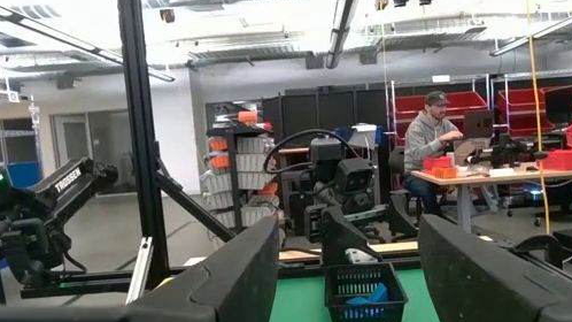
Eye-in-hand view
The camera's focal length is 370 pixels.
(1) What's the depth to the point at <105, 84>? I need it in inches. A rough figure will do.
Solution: 190
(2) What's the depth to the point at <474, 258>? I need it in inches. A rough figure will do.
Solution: 3
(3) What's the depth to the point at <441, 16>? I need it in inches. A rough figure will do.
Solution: 161
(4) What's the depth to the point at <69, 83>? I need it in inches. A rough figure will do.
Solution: 191
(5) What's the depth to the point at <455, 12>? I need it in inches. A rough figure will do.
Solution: 159
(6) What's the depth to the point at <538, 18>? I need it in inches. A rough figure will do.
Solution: 164
